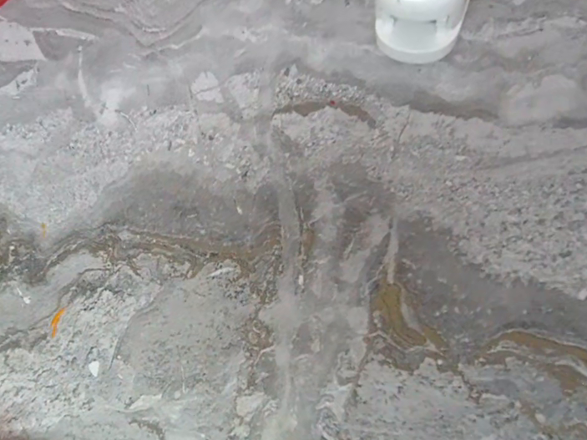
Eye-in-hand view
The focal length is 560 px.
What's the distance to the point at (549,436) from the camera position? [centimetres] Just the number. 19
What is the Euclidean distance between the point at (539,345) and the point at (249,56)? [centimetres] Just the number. 16
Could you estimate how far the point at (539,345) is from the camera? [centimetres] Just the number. 20
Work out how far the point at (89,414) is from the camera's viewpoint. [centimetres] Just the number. 22
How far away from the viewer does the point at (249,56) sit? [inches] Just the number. 10
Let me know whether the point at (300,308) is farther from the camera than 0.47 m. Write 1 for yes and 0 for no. 0
